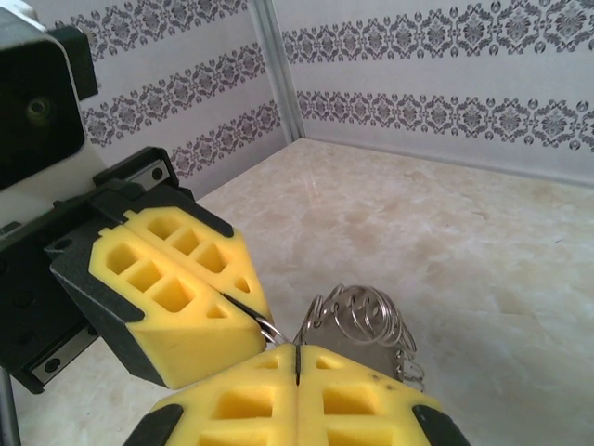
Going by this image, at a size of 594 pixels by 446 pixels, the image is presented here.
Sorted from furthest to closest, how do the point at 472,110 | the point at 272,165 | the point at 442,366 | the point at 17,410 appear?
1. the point at 272,165
2. the point at 472,110
3. the point at 17,410
4. the point at 442,366

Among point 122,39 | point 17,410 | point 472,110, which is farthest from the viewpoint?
point 122,39

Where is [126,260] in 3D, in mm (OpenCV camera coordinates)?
(-59, 12, 126)

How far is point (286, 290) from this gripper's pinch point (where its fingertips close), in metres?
0.40

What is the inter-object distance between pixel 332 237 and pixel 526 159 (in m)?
0.33

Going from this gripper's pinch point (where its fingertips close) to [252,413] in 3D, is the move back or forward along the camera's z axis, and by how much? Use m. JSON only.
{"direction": "back", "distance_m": 0.021}

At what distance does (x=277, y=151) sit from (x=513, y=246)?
1.902 ft

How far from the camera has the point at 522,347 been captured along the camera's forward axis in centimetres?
34.1

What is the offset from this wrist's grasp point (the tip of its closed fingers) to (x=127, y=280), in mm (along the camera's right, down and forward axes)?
(-54, -19, 22)

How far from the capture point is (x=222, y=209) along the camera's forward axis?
0.72 metres

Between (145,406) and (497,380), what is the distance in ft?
1.17

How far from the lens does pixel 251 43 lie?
81.4 cm

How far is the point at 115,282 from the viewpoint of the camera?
11.4cm

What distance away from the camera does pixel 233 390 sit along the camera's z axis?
0.07m

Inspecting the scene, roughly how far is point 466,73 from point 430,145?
0.15 metres

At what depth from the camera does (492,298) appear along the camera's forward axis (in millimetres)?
394

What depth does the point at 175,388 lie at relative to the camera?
12.3 centimetres

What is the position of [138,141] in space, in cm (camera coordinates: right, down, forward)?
(-31.2, -16.8, 71.6)

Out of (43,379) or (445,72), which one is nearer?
(43,379)

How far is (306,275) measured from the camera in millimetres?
500

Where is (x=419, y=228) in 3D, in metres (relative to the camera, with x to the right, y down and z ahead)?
(0.174, 0.002, 0.520)

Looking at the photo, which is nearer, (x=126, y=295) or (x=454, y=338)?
(x=126, y=295)

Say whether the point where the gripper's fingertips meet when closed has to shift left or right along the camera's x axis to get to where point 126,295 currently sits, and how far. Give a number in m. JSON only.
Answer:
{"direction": "left", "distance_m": 0.053}

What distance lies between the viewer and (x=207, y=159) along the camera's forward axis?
32.46 inches

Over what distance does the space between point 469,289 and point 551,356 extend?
103 millimetres

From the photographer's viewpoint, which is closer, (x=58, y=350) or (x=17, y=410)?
(x=58, y=350)

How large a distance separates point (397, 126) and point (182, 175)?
46.4 centimetres
